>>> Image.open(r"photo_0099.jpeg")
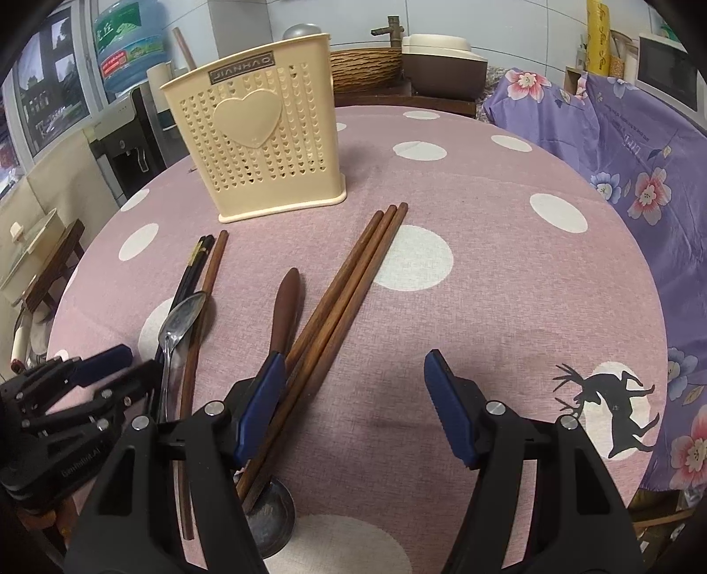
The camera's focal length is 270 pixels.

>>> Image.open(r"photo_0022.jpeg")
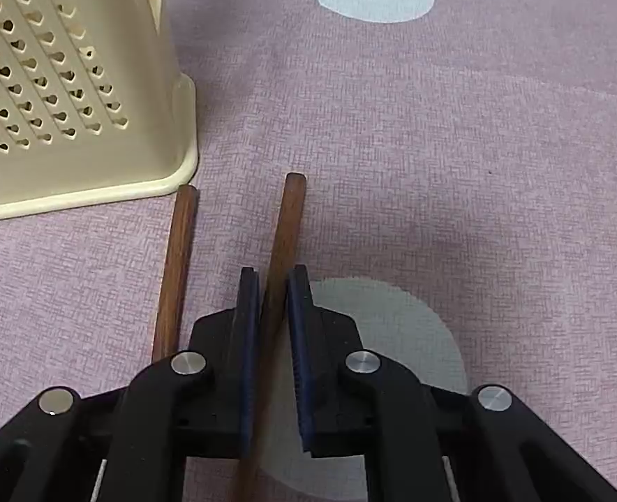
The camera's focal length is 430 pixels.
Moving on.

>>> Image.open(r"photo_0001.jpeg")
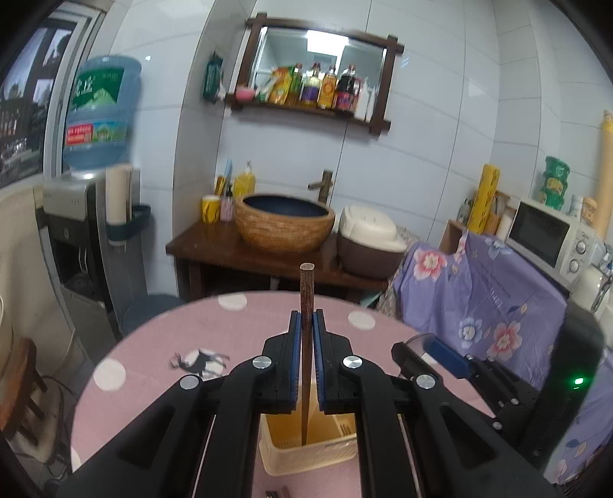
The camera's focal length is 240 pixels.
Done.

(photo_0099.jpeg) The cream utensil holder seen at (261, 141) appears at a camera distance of 19.4 cm.
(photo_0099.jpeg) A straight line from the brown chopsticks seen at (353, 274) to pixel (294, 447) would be 11.6 cm long.
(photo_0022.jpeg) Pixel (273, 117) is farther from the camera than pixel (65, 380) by 4.5 cm.
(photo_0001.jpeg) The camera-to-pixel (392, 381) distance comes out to 6.9 cm.
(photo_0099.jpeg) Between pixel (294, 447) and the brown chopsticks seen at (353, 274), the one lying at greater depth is the brown chopsticks seen at (353, 274).
